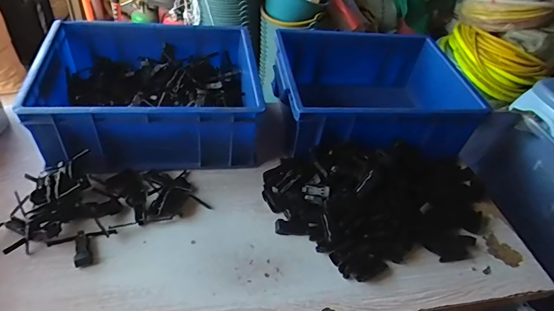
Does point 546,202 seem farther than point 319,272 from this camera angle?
Yes

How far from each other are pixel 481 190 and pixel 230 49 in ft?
1.747

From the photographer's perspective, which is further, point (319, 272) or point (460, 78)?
point (460, 78)

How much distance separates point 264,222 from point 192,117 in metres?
0.189

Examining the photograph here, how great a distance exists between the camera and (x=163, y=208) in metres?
0.558

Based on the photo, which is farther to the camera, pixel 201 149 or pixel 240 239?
pixel 201 149

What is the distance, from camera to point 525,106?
5.286 feet

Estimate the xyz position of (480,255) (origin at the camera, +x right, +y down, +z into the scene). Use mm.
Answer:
(305, 150, 575)

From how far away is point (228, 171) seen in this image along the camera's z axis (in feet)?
2.091

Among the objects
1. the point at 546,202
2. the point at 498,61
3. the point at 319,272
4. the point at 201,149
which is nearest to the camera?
the point at 319,272

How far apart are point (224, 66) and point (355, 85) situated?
0.299m

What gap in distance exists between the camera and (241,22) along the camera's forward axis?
1650mm

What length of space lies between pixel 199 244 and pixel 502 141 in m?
0.836

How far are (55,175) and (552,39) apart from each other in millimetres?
2022

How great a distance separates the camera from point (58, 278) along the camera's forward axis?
0.478 meters

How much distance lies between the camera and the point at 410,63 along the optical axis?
2.737ft

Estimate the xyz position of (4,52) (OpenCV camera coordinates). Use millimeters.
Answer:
(-1233, -467, 1737)

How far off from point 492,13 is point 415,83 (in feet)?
4.130

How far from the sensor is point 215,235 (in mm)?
550

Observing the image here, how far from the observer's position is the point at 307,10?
5.316ft

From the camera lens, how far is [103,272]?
0.492 metres

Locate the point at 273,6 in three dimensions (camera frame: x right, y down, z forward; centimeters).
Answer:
(-1.6, -64.3, 165.8)

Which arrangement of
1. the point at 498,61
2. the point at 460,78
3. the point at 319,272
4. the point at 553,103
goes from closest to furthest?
the point at 319,272
the point at 460,78
the point at 553,103
the point at 498,61
